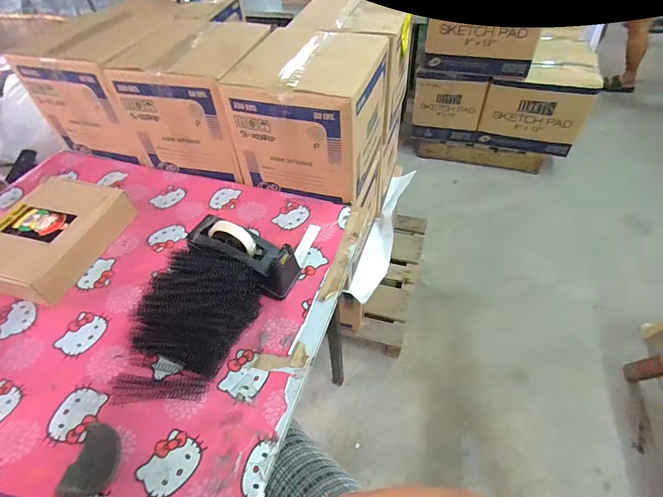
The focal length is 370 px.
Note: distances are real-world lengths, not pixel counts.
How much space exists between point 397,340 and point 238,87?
3.152 feet

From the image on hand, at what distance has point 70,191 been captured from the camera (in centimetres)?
81.3

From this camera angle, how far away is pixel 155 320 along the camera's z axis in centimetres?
62.8

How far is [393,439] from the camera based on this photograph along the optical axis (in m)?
1.157

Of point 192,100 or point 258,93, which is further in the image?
point 192,100

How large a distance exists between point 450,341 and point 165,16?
1.371 meters

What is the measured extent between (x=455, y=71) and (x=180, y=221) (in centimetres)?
146.5

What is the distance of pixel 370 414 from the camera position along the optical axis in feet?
4.021

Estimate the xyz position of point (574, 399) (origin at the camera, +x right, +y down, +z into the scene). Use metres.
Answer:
(0.830, 0.517, 1.260)

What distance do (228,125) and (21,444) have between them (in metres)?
0.656

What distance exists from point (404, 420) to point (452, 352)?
314mm

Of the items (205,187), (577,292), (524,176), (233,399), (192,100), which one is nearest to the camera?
(233,399)

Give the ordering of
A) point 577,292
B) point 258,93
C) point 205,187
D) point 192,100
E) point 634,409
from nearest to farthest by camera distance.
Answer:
1. point 258,93
2. point 192,100
3. point 205,187
4. point 634,409
5. point 577,292

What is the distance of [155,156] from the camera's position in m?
0.962

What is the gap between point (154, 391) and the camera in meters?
0.595

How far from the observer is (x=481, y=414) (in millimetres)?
1235

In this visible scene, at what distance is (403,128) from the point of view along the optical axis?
233.9 cm

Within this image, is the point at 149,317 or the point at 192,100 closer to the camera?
the point at 149,317

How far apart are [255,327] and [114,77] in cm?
62.9

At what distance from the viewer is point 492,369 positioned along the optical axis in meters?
1.313

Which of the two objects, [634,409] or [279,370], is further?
[634,409]

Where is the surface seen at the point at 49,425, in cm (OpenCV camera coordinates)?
(-42.6, 26.9, 55.9)

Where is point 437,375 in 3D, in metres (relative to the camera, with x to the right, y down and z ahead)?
(0.374, 0.447, 1.298)
